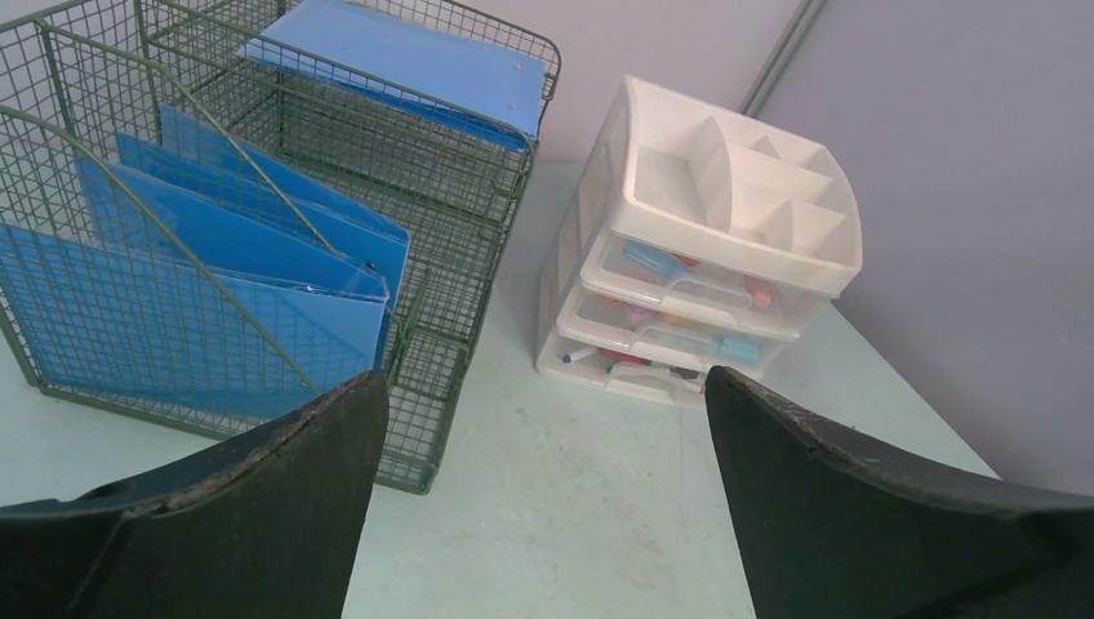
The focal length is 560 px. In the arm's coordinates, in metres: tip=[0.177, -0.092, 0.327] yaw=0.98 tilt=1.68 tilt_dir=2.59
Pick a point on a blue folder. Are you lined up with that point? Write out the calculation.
Blue folder: at (472, 74)
Going straight down, the gripper lands: below the picture
Gap right in the picture ≈ -0.042 m
Gap up in the picture ≈ 0.392 m
Picture right, in the arm's axes = (cos(yaw), sin(yaw)) = (cos(0.98), sin(0.98)) = (0.557, 0.830)
Picture up, in the arm's axes = (-sin(yaw), cos(yaw)) = (-0.830, 0.557)
Move = gap right × picture right + gap up × picture up = -0.042 × (0.557, 0.830) + 0.392 × (-0.830, 0.557) = (-0.349, 0.183) m
Target = tip + move = (0.177, -0.092) + (-0.349, 0.183) = (-0.172, 0.091) m
Distance to move = √((-0.349)² + 0.183²) = 0.394 m
Lined up (within 0.02 m)? 0.394 ≥ 0.02, so no
